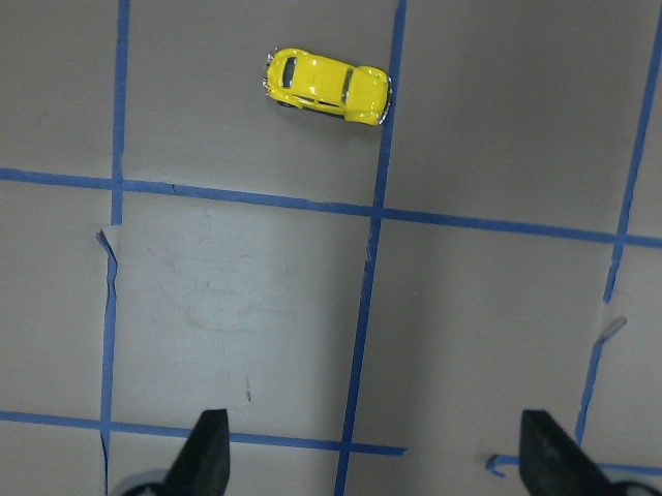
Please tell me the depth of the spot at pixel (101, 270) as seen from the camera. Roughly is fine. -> approx. 45 centimetres
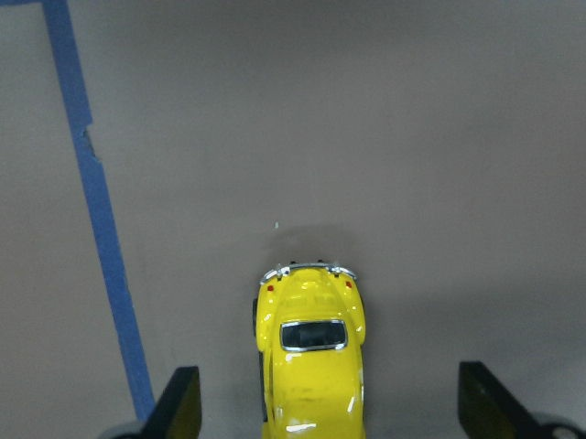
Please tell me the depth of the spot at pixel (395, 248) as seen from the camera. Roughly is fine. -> approx. 20 centimetres
